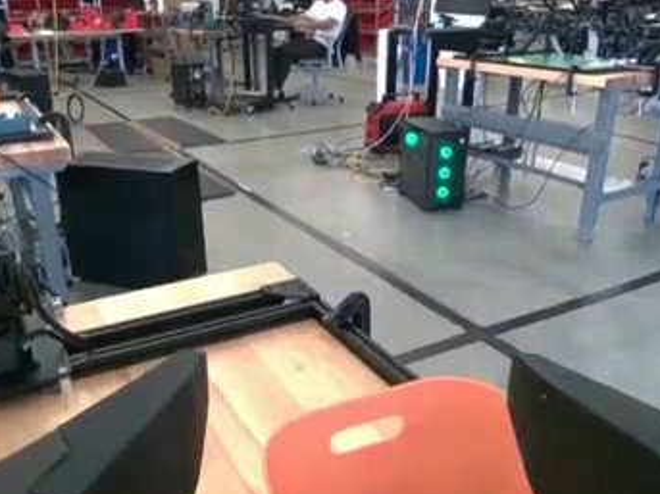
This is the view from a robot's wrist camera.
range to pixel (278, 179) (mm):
4276
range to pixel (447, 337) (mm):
2315
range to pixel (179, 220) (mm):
2590
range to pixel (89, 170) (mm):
2578
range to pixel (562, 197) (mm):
3916
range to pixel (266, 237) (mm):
3302
